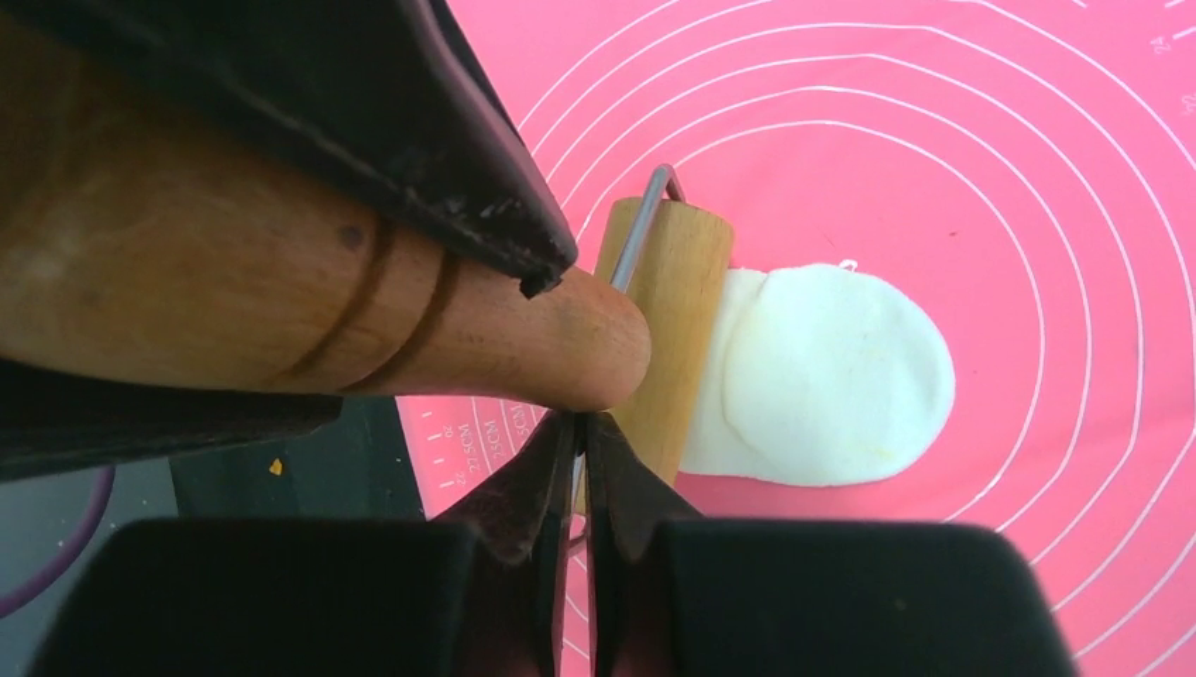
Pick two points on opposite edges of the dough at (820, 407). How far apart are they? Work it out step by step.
Physical size ≈ 7.1 cm
Edge pixels: (811, 485), (837, 268)
Size in the image = √((837 - 811)² + (485 - 268)²) = 219 px
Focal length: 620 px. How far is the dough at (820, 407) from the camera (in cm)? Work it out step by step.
Distance = focal length × physical size / size in the image = 620 × 7.1 / 219 = 20.1 cm
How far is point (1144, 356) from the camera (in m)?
0.17
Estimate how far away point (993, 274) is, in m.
0.19
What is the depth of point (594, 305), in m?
0.11
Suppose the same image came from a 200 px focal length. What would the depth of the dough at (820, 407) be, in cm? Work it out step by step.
Distance = focal length × physical size / size in the image = 200 × 7.1 / 219 = 6.5 cm
